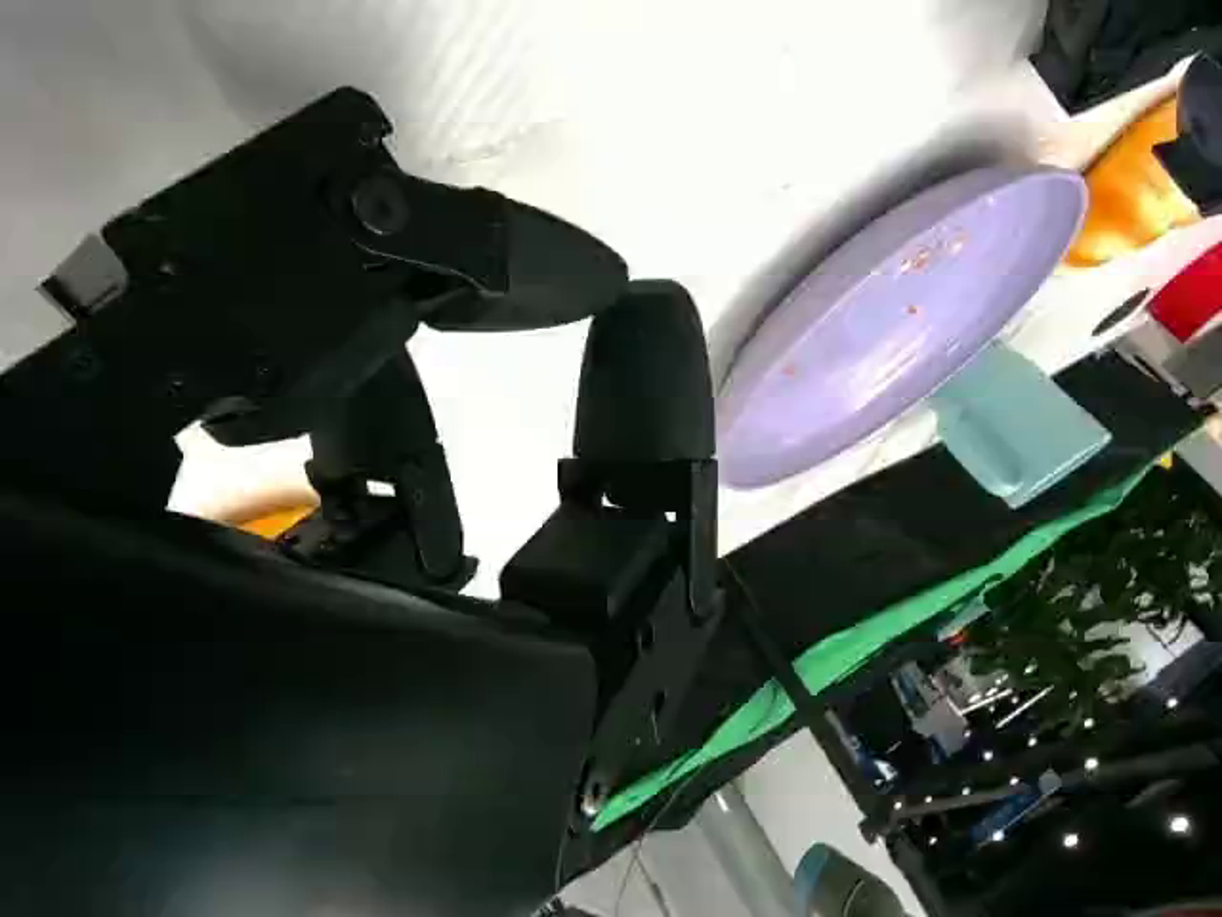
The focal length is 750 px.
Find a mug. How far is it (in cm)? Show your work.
Position in the image: (1022, 426)
Opposite edges: (965, 469), (1056, 385)
Apparent size = √((1056 − 965)² + (469 − 385)²) = 124 px
Actual size ≈ 8.2 cm
Depth = focal length × actual size ÷ apparent size = 750 × 8.2 ÷ 124 = 49.6 cm
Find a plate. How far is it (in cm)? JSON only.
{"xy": [898, 316], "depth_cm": 36.7}
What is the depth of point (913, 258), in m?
0.318
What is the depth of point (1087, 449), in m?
0.468
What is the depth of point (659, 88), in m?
0.179
